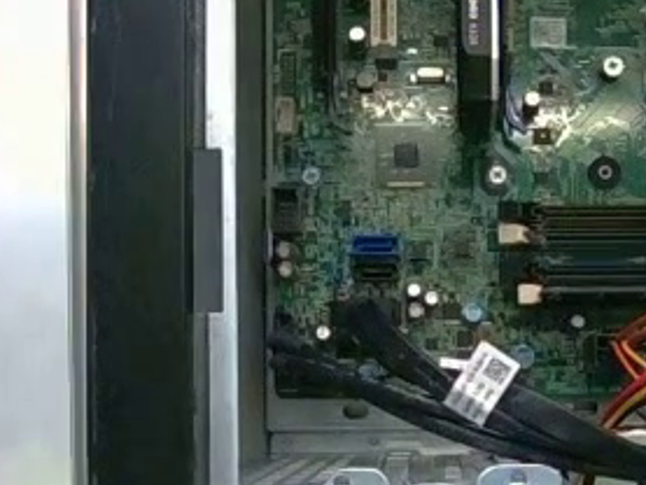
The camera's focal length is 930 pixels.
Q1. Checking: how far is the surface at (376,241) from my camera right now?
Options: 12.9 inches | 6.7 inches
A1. 12.9 inches

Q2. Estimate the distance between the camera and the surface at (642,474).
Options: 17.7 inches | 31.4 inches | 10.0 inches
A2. 10.0 inches

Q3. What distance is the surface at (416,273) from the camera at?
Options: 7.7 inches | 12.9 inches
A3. 12.9 inches

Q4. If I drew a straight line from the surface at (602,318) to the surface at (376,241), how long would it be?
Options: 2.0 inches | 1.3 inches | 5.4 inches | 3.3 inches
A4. 3.3 inches

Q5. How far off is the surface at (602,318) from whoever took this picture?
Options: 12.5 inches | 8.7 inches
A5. 12.5 inches

